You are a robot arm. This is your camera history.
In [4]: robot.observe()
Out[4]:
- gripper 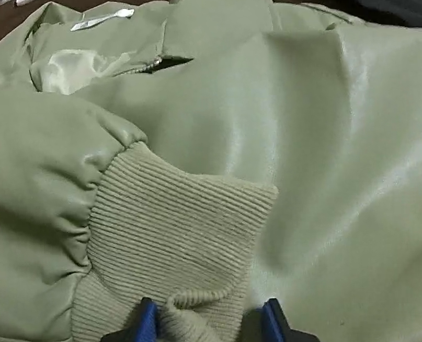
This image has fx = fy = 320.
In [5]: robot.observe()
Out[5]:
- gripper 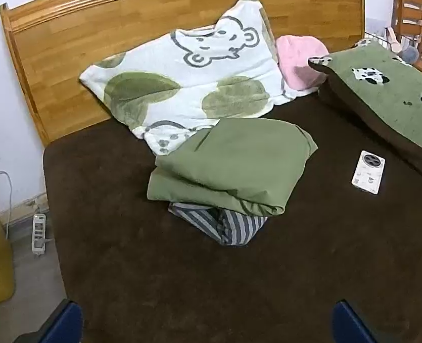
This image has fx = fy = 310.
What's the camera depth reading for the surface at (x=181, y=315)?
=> 50.9 cm
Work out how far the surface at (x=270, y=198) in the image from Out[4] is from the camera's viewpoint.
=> 10.9 cm
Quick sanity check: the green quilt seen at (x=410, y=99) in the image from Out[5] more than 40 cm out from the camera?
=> yes
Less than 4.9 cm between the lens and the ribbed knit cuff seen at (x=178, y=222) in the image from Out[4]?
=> no
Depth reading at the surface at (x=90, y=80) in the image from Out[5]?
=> 87.7 cm
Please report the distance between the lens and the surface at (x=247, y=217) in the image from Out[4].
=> 10.8 cm
